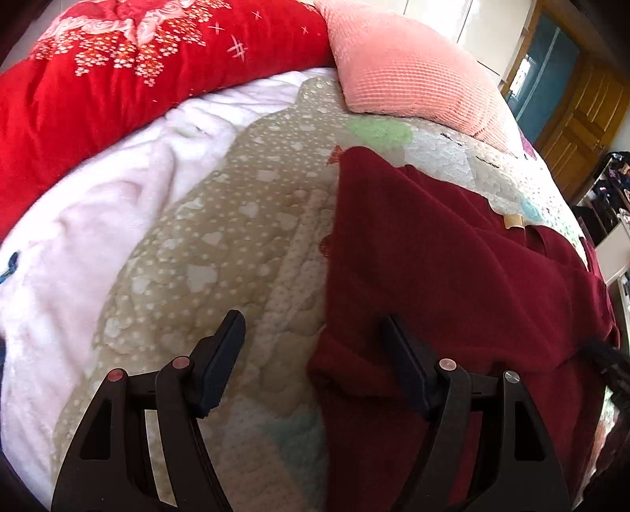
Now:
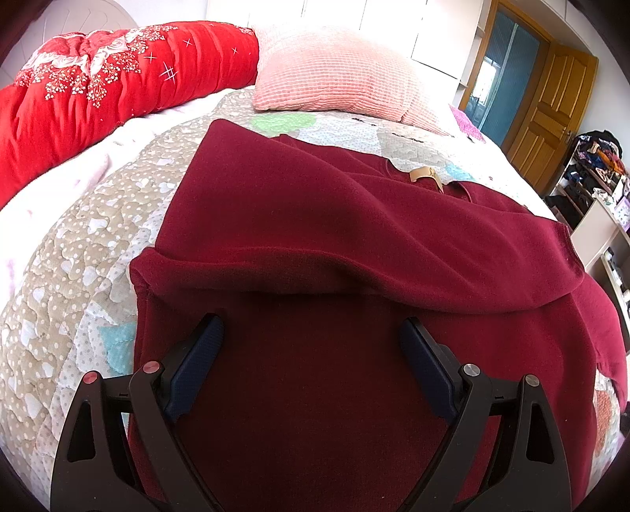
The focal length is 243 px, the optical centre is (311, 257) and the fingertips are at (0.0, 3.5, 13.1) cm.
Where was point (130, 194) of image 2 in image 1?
[238, 227]
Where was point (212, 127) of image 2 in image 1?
[352, 159]
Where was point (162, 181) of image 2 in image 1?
[278, 210]
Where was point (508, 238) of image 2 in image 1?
[572, 298]
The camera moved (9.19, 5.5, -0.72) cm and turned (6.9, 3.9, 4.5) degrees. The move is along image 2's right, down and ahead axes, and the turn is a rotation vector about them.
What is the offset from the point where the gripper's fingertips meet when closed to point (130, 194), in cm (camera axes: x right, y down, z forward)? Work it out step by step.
In image 1: (238, 227)
Lens distortion: too large to triangulate
Estimated depth: about 15.5 cm
Right of the camera: about -15.0 cm
Down from the camera: about -5.3 cm
Offset = (right, down, depth) - fingertips = (-15.0, -5.3, 15.5) - (0.0, 3.5, 13.1) = (-15.0, -8.8, 2.4) cm
Would the fingertips close on that exact spot? no
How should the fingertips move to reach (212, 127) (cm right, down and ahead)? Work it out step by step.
In image 1: (352, 159)
Lens distortion: too large to triangulate
Estimated depth: about 15.7 cm
Right of the camera: about -7.6 cm
Down from the camera: about -10.0 cm
Offset = (right, down, depth) - fingertips = (-7.6, -10.0, 15.7) - (0.0, 3.5, 13.1) = (-7.6, -13.5, 2.6) cm
Would the fingertips close on that exact spot? no
